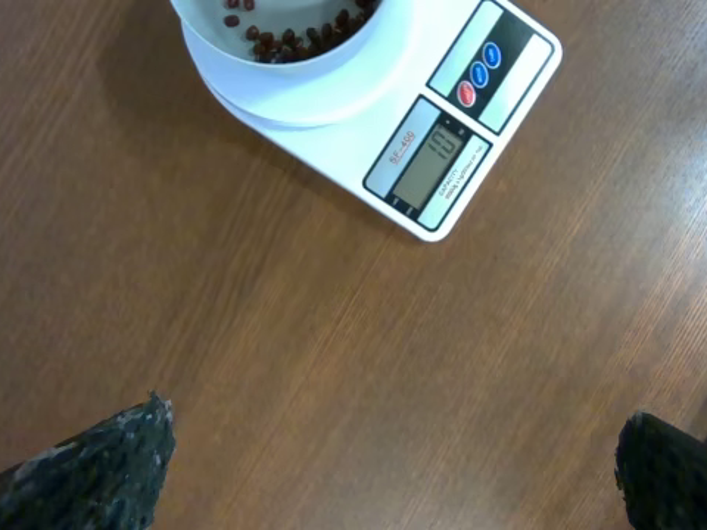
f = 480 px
| measured fingertip distance to the white scale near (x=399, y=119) | 23.4 cm |
